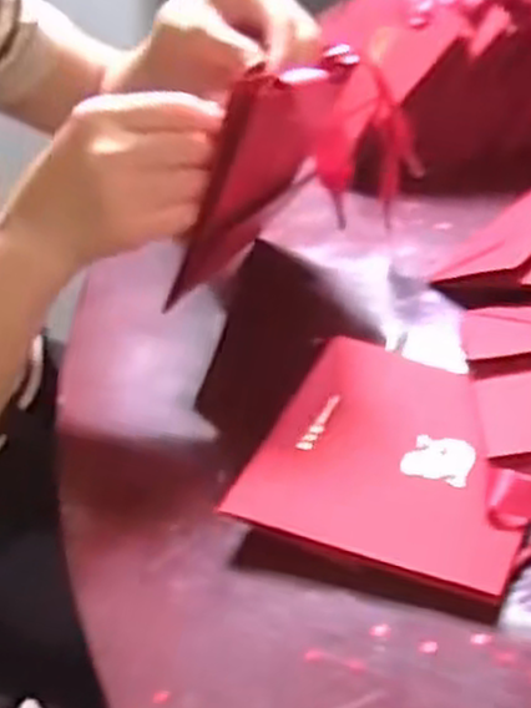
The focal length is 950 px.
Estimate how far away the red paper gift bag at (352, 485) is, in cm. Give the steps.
Endpoints: (238, 475), (514, 571)
Physical size ~ 14.9 cm
Apparent size = sqrt((514 - 238)**2 + (571 - 475)**2) = 292 px
Distance from the camera = focal length * physical size / apparent size = 950 * 14.9 / 292 = 48.5 cm
